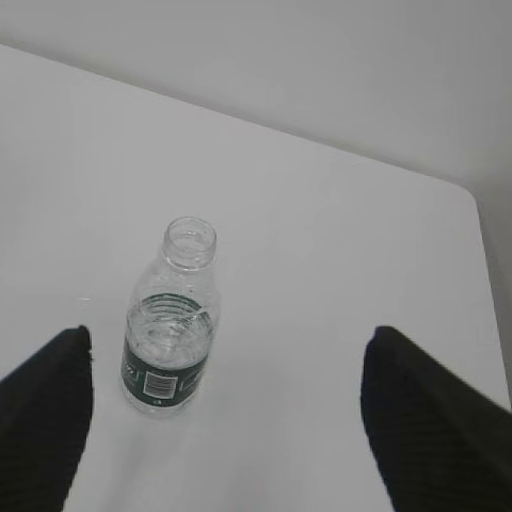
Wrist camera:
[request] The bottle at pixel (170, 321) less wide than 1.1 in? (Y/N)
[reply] N
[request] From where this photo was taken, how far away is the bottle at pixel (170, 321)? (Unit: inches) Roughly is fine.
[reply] 12 in
